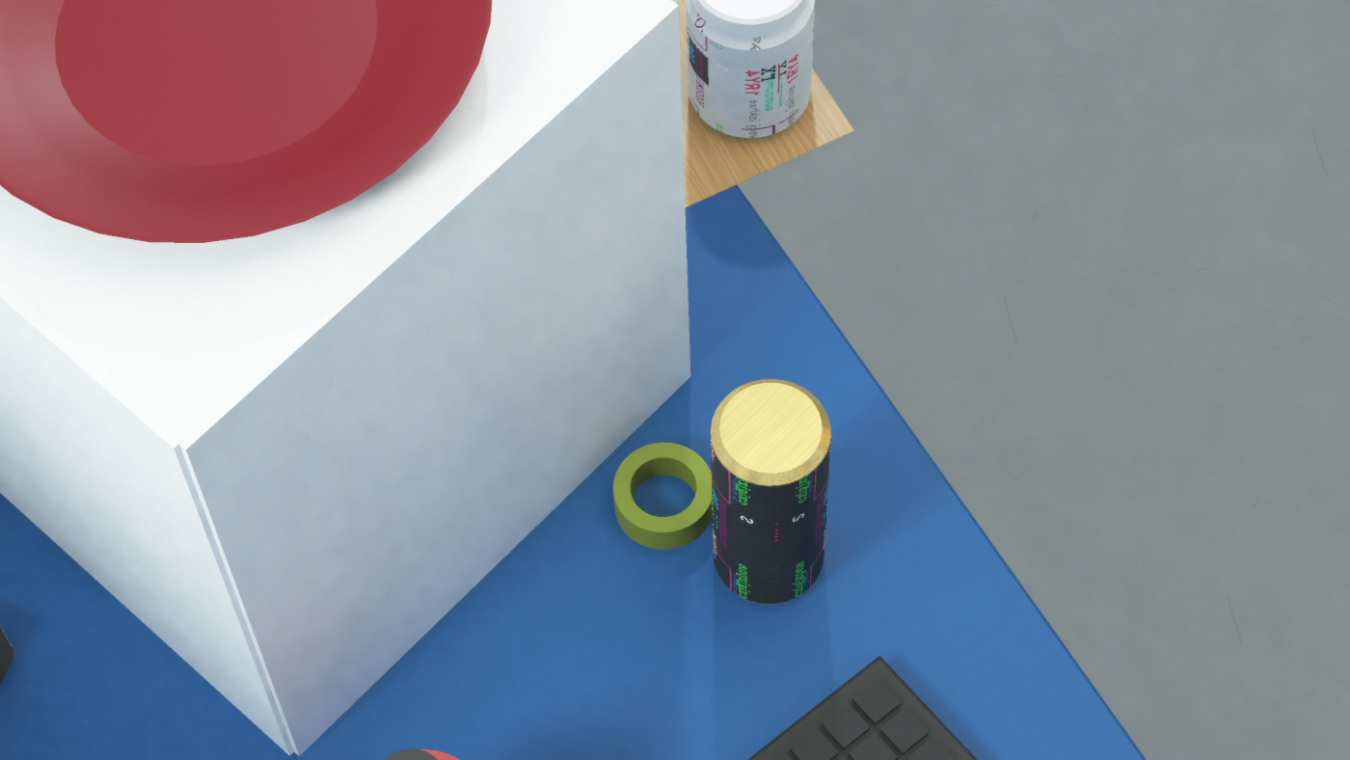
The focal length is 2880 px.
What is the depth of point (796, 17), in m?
1.42
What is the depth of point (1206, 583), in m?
2.20
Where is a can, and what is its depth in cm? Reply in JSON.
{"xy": [769, 490], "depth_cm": 126.0}
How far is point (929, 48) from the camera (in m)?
2.44
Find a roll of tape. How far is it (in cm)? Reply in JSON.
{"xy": [656, 466], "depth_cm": 139.6}
